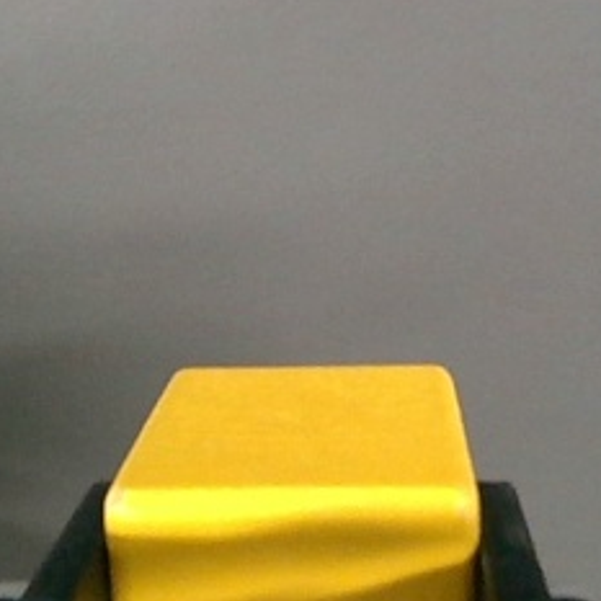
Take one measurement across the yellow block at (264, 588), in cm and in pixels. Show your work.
Actual span ≈ 4.6 cm
Edges: (114, 588), (470, 588)
Span in the image = 470 − 114 = 356 px
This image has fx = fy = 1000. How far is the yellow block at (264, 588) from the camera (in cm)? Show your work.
Depth = focal length × actual span ÷ span in the image = 1000 × 4.6 ÷ 356 = 12.9 cm
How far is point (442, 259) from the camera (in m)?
0.46
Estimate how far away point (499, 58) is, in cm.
43.4
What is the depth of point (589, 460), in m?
0.48
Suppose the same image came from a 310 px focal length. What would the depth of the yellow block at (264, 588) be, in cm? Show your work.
Depth = focal length × actual span ÷ span in the image = 310 × 4.6 ÷ 356 = 4.0 cm
